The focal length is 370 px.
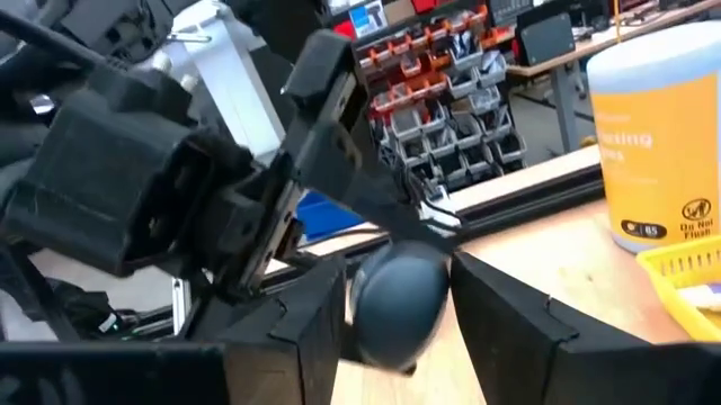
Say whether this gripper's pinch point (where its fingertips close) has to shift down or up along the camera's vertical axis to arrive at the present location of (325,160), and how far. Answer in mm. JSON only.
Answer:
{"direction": "up", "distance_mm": 37}

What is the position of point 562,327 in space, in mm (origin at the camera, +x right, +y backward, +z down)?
(34, -62, 21)

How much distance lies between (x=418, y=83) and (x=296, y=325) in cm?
217.5

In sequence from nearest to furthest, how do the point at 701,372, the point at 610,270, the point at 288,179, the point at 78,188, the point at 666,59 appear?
the point at 701,372
the point at 78,188
the point at 288,179
the point at 666,59
the point at 610,270

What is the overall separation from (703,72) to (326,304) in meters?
0.383

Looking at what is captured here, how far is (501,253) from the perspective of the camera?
19.50 inches

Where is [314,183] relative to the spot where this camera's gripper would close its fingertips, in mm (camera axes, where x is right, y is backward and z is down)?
(-29, -37, -27)

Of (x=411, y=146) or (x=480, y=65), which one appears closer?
(x=480, y=65)

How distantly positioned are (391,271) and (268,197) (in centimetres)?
7.7

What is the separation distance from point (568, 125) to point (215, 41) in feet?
10.806

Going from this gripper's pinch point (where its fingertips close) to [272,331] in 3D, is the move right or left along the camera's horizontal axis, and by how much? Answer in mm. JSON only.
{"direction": "left", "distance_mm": 26}

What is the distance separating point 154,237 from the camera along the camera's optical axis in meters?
0.117

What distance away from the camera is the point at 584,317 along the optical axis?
66 millimetres

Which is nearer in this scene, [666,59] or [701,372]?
[701,372]

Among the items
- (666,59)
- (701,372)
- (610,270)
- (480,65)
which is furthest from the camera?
(480,65)

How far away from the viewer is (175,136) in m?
0.110

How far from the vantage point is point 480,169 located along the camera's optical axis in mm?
2173

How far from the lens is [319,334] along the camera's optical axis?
7.0 cm

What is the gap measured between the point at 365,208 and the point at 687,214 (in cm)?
37.0

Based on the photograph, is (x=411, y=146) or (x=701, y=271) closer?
(x=701, y=271)

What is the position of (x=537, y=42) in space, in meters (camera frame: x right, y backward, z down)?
(0.913, -1.882, -0.848)

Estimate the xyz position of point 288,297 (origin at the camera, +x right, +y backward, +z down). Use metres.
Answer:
(-0.015, -0.075, 0.019)

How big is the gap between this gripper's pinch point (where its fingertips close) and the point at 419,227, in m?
0.045

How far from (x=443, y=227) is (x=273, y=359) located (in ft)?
1.758

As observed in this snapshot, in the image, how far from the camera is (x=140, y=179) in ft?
0.344

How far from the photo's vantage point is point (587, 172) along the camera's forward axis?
0.546m

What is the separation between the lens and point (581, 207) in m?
0.518
